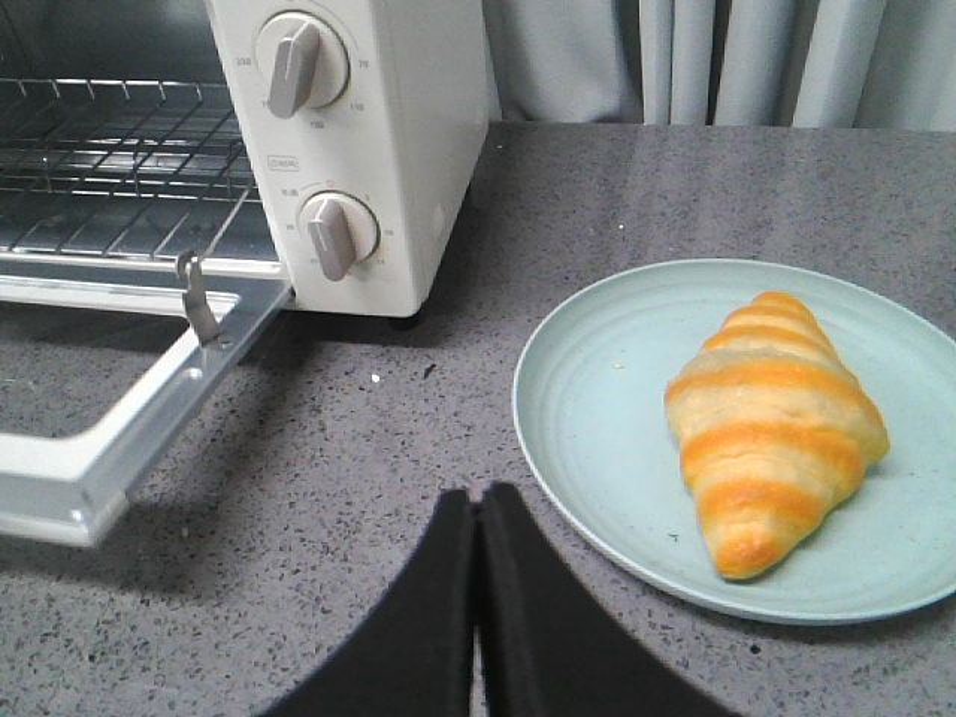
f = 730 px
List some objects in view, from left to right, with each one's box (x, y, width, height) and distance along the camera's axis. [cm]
- white toaster oven: [0, 0, 487, 545]; 28.2 cm
- light green plate: [512, 260, 444, 364]; 35.3 cm
- orange croissant: [665, 291, 224, 289]; 27.2 cm

